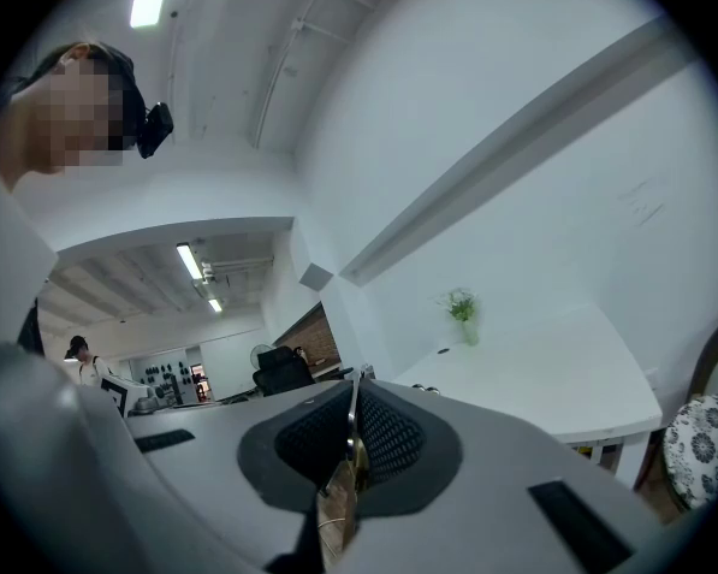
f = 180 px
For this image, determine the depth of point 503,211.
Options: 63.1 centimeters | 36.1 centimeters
63.1 centimeters
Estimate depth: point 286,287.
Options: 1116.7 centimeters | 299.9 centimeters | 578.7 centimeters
299.9 centimeters
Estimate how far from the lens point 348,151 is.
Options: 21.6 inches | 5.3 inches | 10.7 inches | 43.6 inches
43.6 inches
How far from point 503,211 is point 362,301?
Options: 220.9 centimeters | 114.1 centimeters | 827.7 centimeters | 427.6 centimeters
114.1 centimeters
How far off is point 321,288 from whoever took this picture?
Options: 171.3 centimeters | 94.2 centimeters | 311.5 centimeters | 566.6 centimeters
171.3 centimeters
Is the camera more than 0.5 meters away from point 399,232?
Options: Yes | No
Yes
